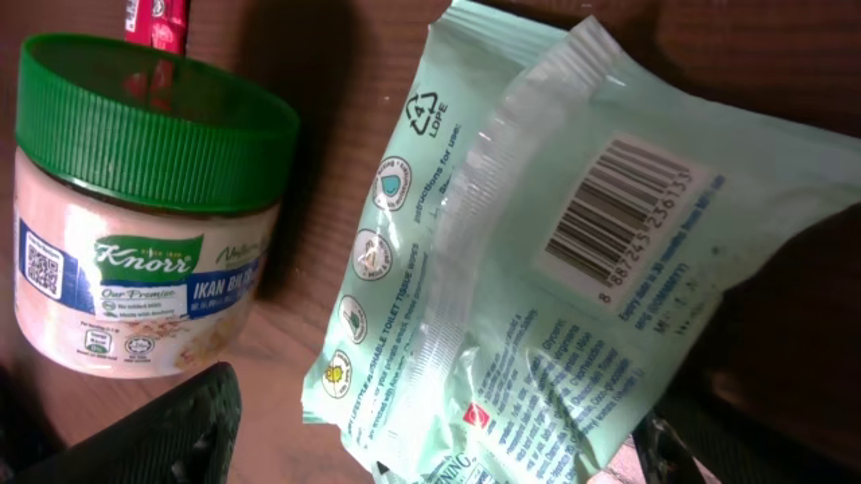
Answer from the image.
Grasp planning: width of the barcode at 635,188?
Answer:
My estimate is 0.016 m.
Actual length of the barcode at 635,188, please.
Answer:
It comes to about 0.027 m.
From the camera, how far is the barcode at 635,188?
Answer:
Approximately 0.072 m.
